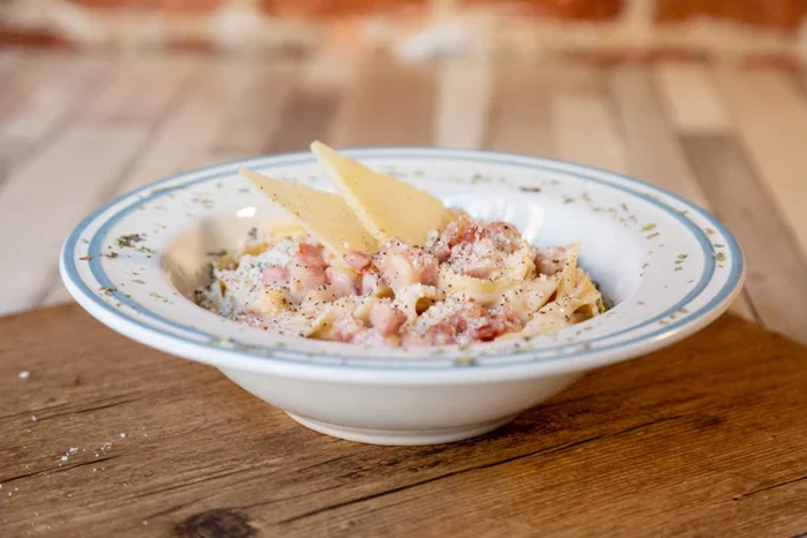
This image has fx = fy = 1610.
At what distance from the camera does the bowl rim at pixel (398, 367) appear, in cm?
About 57.0 cm
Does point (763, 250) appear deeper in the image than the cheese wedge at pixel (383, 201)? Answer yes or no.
Yes
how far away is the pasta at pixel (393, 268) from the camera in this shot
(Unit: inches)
About 26.0 in
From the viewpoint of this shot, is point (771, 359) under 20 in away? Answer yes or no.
No
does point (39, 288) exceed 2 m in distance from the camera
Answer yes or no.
No
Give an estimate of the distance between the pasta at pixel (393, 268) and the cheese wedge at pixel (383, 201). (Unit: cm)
About 5.1 cm
